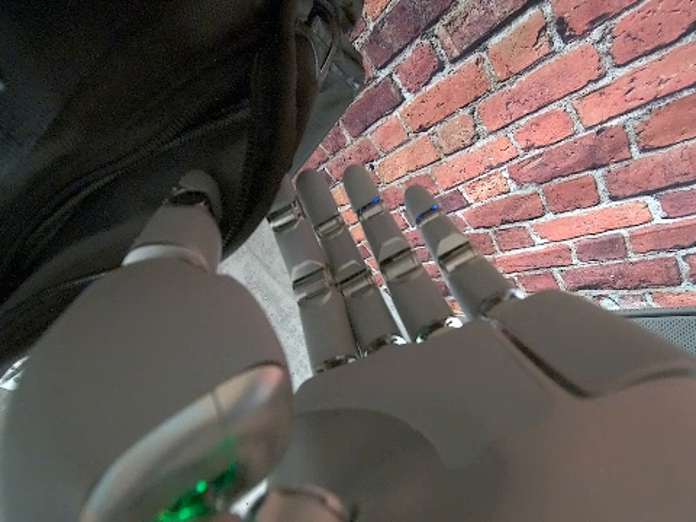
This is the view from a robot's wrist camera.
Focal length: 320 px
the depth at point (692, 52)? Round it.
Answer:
42 cm
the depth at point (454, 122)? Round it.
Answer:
64 cm
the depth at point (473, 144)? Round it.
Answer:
65 cm
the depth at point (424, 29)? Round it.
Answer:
56 cm
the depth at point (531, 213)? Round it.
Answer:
69 cm
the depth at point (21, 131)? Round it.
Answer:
11 cm
